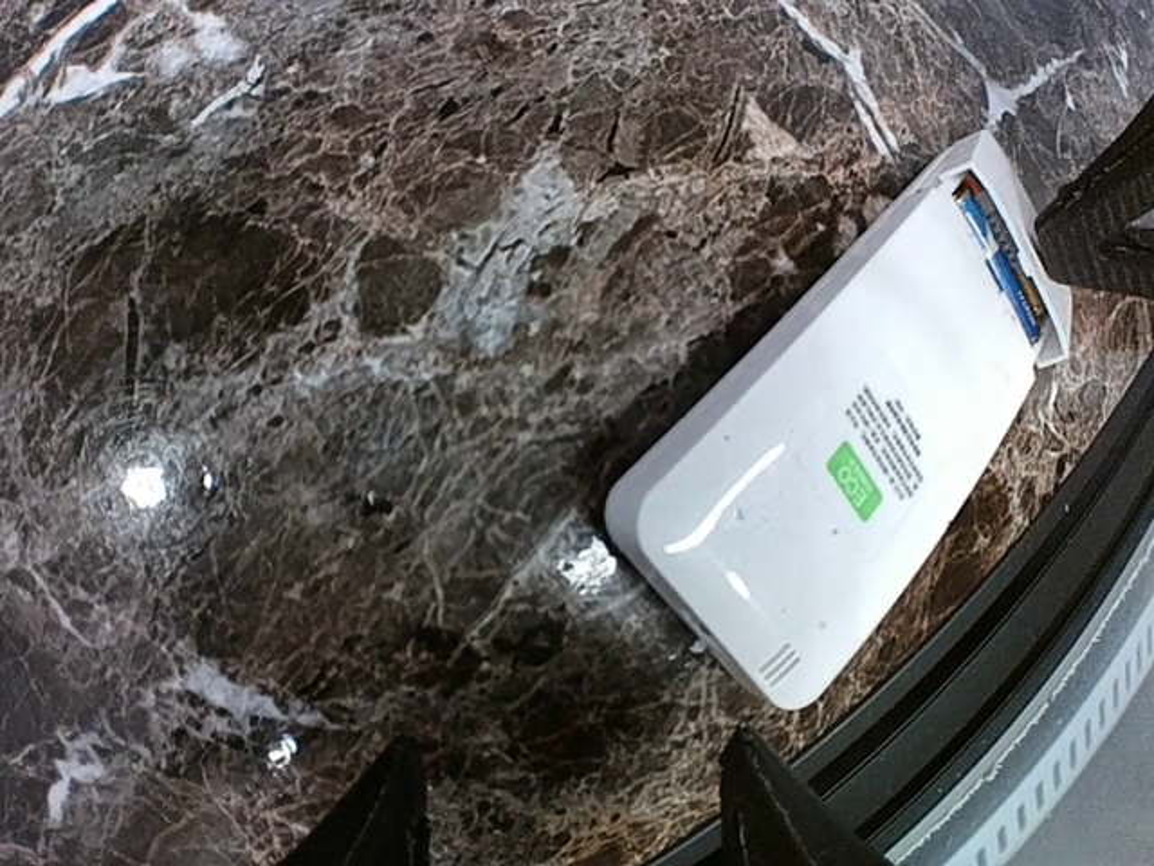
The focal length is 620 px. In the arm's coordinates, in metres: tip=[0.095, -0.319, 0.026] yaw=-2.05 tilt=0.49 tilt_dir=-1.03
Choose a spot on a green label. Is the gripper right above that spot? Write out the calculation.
Green label: pixel (851, 480)
Going straight down, the gripper lands at: (552, 721)
Offset right in the image: about 0.052 m
Offset up in the image: about 0.045 m
Image right, in the arm's axes = (cos(yaw), sin(yaw)) = (cos(-2.05), sin(-2.05)) = (-0.461, -0.887)
Image up, in the arm's axes = (-sin(yaw), cos(yaw)) = (0.887, -0.461)
Move = offset right * image right + offset up * image up = 0.052 * (-0.461, -0.887) + 0.045 * (0.887, -0.461) = (0.016, -0.067) m
Goal = tip + move = (0.095, -0.319) + (0.016, -0.067) = (0.111, -0.386) m
Length of the move = sqrt(0.016^2 + (-0.067)^2) = 0.069 m
Lined up (within 0.02 m)? 0.069 >= 0.02, so no
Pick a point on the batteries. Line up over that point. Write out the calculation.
Batteries: pixel (1005, 253)
Going straight down, the gripper lands at: (552, 721)
Offset right in the image: about 0.109 m
Offset up in the image: about 0.095 m
Image right, in the arm's axes = (cos(yaw), sin(yaw)) = (cos(-2.05), sin(-2.05)) = (-0.461, -0.887)
Image up, in the arm's axes = (-sin(yaw), cos(yaw)) = (0.887, -0.461)
Move = offset right * image right + offset up * image up = 0.109 * (-0.461, -0.887) + 0.095 * (0.887, -0.461) = (0.034, -0.140) m
Goal = tip + move = (0.095, -0.319) + (0.034, -0.140) = (0.129, -0.459) m
Length of the move = sqrt(0.034^2 + (-0.140)^2) = 0.144 m
Lined up to begin with (within 0.02 m)? 0.144 >= 0.02, so no
